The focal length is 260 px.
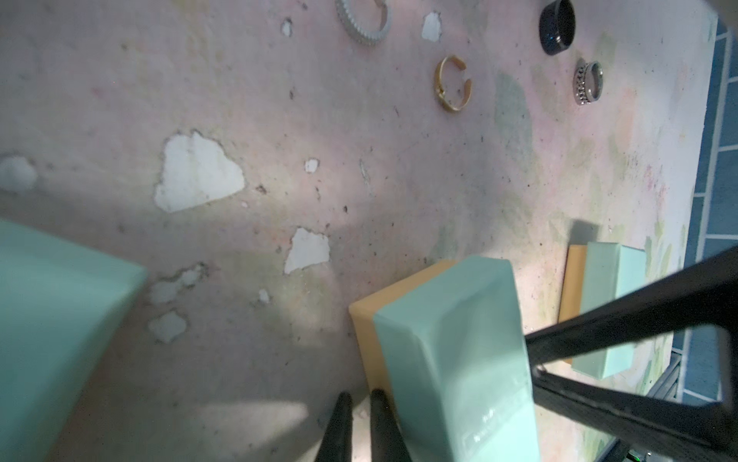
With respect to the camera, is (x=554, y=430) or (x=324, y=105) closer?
(x=324, y=105)

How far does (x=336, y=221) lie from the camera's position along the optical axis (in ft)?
0.28

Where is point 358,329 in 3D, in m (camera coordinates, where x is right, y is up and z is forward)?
(-0.001, -0.026, 0.089)

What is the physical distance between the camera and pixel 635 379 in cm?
31.5

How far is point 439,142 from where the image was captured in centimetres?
10.6

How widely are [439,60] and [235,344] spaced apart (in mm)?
119

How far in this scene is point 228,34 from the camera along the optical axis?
65 mm

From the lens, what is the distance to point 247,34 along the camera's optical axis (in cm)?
6.8

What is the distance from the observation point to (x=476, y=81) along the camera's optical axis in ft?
0.37

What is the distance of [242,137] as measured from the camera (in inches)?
2.73

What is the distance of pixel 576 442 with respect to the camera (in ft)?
0.76

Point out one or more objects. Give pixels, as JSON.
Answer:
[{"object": "steel ring", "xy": [587, 82]}, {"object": "pale ribbed ring", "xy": [364, 23]}, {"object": "black ring", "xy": [557, 25]}, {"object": "gold open ring", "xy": [453, 84]}]

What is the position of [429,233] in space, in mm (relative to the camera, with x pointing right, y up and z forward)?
(29, 5, 108)

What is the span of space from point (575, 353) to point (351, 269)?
82 millimetres

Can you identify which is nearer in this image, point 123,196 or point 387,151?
point 123,196

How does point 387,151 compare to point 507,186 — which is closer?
point 387,151

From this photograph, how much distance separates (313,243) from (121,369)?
0.05 metres

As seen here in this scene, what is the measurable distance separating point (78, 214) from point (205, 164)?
0.03 metres
